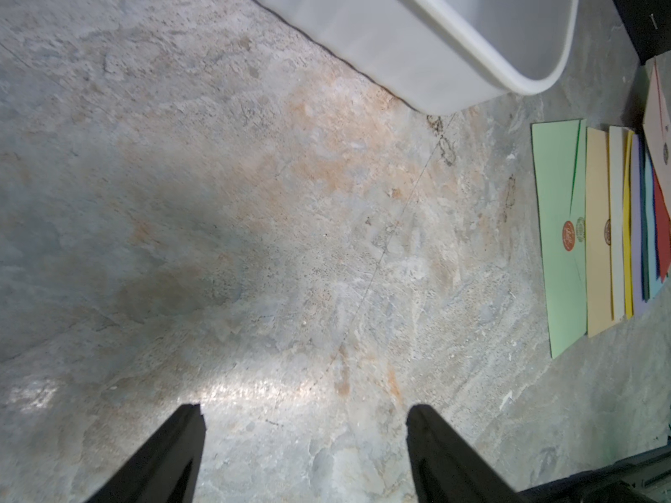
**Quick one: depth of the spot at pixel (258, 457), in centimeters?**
14.6 centimeters

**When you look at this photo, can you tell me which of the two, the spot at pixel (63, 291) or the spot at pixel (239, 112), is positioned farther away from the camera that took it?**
the spot at pixel (239, 112)

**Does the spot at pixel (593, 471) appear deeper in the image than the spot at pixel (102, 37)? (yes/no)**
yes

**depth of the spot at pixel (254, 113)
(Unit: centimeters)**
14.3 centimeters

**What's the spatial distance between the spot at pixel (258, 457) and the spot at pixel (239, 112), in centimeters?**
16.9 centimeters

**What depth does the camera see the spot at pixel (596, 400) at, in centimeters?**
37.2 centimeters

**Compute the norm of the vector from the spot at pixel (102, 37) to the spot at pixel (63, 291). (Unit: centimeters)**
10.0 centimeters

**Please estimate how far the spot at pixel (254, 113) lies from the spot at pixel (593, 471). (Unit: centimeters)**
52.3 centimeters

